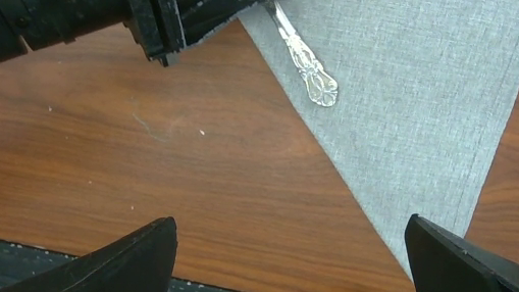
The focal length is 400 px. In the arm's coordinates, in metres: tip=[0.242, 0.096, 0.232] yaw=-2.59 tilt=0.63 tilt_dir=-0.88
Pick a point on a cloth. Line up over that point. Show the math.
Cloth: pixel (422, 16)
Going straight down, the gripper lands at: (317, 135)
Error right in the image: about 0.084 m
Error up in the image: about 0.098 m
Image right, in the arm's axes = (cos(yaw), sin(yaw)) = (cos(-2.59), sin(-2.59)) = (-0.852, -0.524)
Image up, in the arm's axes = (-sin(yaw), cos(yaw)) = (0.524, -0.852)
Move = error right * image right + error up * image up = 0.084 * (-0.852, -0.524) + 0.098 * (0.524, -0.852) = (-0.020, -0.128) m
Goal = tip + move = (0.242, 0.096) + (-0.020, -0.128) = (0.222, -0.032) m
Distance to move = sqrt((-0.020)^2 + (-0.128)^2) = 0.130 m
Lined up already (within 0.02 m)? 0.130 >= 0.02, so no
